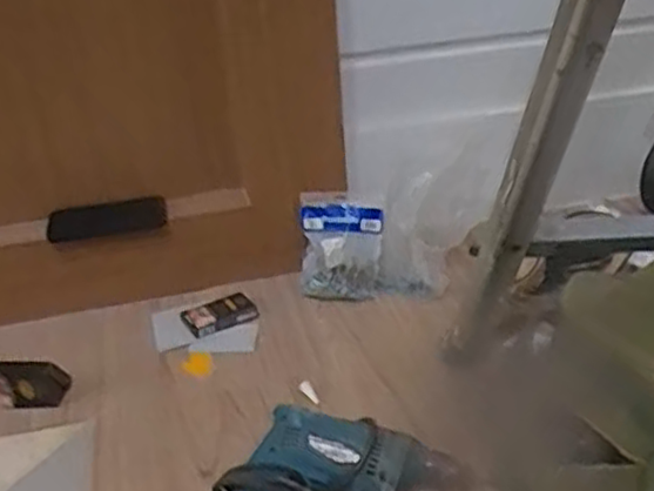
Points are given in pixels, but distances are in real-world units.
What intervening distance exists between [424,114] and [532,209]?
504mm

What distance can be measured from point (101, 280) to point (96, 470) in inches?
13.49

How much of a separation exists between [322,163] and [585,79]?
0.525 m

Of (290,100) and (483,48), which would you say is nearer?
(290,100)

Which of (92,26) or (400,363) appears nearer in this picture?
(400,363)

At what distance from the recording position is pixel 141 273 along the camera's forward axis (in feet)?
3.773

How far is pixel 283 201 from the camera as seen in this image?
115.7cm

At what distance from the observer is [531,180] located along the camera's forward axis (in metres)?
0.722

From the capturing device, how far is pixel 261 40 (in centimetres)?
104.9

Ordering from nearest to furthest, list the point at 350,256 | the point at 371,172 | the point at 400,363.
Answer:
the point at 400,363 → the point at 350,256 → the point at 371,172

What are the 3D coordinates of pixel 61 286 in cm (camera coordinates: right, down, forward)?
(-37.4, 5.7, 111.9)

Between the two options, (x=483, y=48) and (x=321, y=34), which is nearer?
(x=321, y=34)

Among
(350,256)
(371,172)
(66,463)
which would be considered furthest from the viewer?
(371,172)

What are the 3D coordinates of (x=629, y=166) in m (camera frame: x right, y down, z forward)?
(0.458, -0.120, 1.183)

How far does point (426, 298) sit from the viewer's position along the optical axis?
110.8 centimetres

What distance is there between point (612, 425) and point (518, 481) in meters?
0.116

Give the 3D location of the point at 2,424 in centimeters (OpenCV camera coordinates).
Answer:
(-38.2, 21.1, 93.8)

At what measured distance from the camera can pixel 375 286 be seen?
3.666 ft

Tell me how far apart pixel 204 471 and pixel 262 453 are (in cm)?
8.9

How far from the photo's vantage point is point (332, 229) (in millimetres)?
1128

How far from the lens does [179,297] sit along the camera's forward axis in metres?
1.152

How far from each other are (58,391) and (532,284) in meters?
0.591

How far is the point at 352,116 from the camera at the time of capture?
46.12 inches
